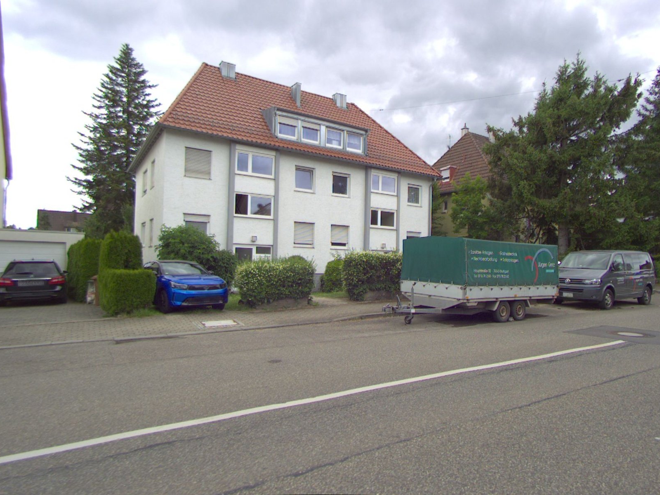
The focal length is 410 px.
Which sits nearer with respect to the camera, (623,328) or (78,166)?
(623,328)

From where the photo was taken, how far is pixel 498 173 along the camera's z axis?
2767cm

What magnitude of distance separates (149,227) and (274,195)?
6.37 metres

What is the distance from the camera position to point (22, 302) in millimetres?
13734

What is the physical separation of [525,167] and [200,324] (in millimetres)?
20889

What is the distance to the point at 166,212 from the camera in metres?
17.3

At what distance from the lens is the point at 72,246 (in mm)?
14815

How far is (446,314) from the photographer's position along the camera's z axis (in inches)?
453

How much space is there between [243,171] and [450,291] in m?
12.3

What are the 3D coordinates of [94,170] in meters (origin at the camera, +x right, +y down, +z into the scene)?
(-21.93, -6.86, 37.60)

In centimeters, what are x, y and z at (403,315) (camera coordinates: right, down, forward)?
(203, 181, 1126)

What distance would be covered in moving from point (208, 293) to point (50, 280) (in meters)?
5.94

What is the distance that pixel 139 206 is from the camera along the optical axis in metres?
22.8

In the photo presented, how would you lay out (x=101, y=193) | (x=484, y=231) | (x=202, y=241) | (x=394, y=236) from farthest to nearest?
(x=101, y=193)
(x=484, y=231)
(x=394, y=236)
(x=202, y=241)

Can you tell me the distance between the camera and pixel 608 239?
75.5 ft

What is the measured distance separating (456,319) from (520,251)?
2484 mm

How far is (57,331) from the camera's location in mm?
8209

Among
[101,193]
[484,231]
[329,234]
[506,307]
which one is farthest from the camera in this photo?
[101,193]

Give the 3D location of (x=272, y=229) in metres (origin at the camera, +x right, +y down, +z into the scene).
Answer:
(-2.78, -0.81, 19.62)

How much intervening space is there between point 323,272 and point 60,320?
38.7 ft

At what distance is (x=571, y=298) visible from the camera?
52.5ft

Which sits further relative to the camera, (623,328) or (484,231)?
(484,231)

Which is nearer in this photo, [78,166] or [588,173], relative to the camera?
[588,173]
